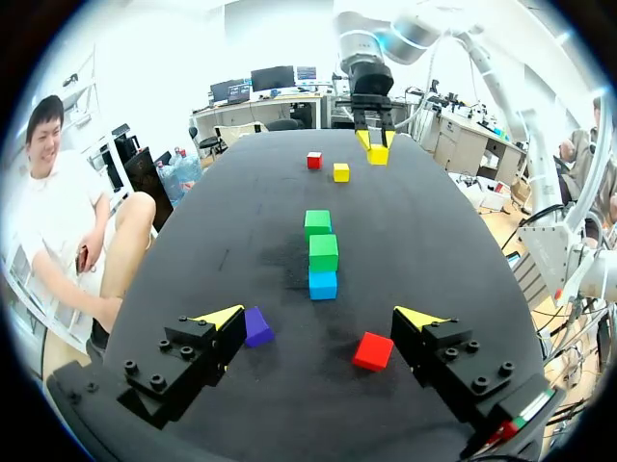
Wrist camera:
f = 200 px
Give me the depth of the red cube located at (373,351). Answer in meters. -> 0.163 meters
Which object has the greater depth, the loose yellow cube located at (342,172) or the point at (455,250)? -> the loose yellow cube located at (342,172)
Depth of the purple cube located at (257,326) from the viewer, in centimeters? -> 18.4 centimeters
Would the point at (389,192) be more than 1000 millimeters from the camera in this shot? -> no
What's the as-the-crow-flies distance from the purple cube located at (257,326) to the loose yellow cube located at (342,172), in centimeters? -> 33.7 centimeters
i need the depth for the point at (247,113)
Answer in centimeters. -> 252.9 centimeters
